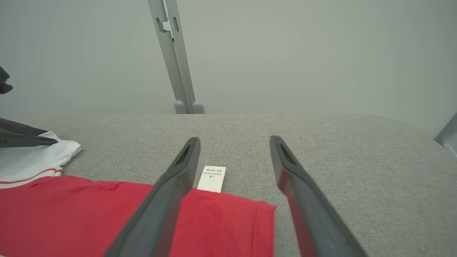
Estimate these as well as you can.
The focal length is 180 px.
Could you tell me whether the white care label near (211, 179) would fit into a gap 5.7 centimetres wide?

Yes

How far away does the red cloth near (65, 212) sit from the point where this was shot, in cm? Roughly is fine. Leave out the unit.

18

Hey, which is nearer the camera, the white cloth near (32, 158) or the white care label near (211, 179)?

white care label

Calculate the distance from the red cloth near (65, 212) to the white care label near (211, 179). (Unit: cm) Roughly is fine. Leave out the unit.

16

